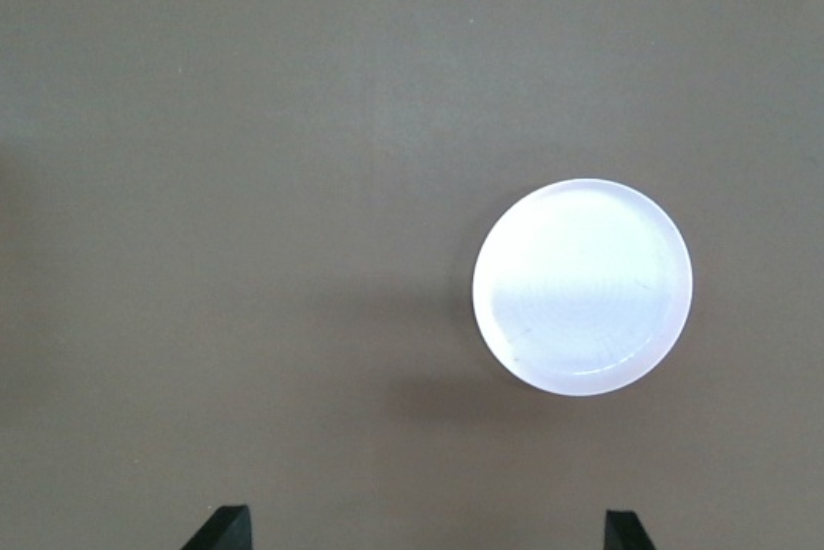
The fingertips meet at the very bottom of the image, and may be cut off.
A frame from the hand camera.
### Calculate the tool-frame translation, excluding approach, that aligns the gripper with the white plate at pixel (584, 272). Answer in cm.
It's 10.9 centimetres right and 4.7 centimetres up in the gripper's frame.

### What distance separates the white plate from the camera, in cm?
51.2 centimetres or so.

